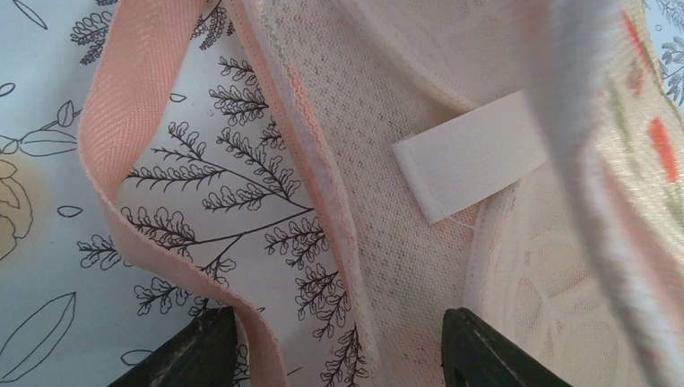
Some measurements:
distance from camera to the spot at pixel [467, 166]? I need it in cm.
Roughly 13.5 centimetres.
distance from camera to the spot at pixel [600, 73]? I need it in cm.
Roughly 19.7 centimetres.
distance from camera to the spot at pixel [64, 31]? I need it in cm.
Roughly 9.0 centimetres.
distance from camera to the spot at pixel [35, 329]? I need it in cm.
Roughly 8.0 centimetres.
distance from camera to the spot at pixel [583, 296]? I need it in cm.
Roughly 16.6 centimetres.
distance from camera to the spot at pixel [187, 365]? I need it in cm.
Roughly 6.7 centimetres.
